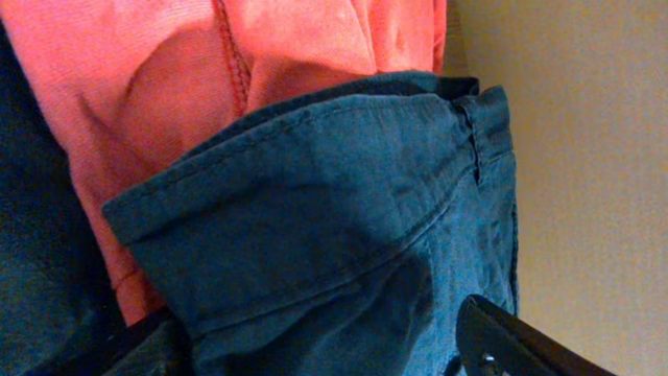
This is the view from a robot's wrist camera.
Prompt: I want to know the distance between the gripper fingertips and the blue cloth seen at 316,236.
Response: 2.3 centimetres

